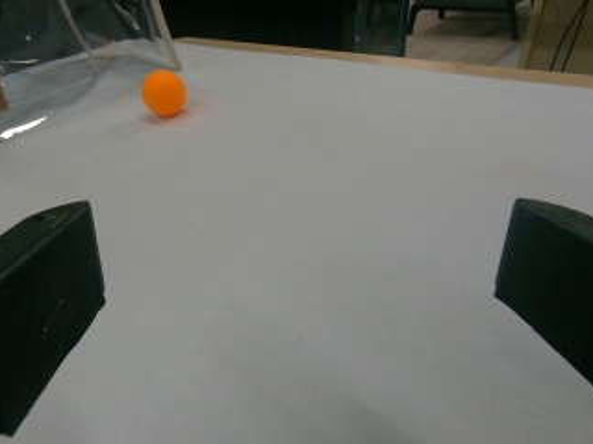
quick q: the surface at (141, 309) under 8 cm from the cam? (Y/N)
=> N
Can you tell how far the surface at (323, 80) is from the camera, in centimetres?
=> 42.2
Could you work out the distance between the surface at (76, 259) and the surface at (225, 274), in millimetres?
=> 123
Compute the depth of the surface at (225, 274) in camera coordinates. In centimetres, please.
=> 19.8
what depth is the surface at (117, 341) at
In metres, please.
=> 0.168
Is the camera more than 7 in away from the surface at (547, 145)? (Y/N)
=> Y
